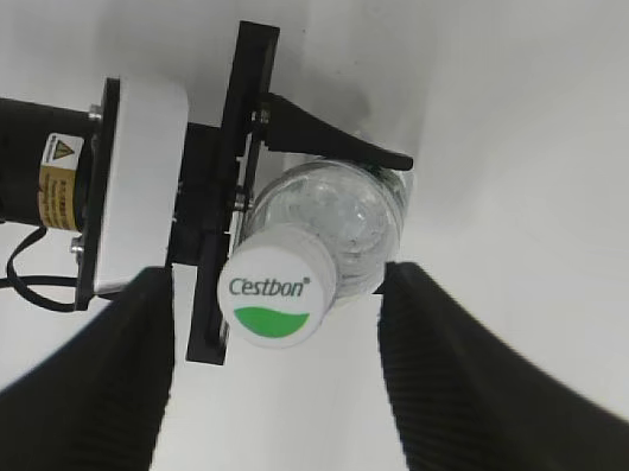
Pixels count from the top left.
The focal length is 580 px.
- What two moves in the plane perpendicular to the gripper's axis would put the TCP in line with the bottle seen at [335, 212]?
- 24 millimeters to the right, 31 millimeters down.
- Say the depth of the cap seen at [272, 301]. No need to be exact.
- 166 millimeters.
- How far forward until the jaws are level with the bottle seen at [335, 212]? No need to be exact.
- 102 millimeters.
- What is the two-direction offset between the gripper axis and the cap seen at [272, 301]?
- 1 millimeter to the left, 26 millimeters down.
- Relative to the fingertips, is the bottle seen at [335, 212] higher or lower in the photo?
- In the photo, the bottle seen at [335, 212] appears higher than the fingertips.
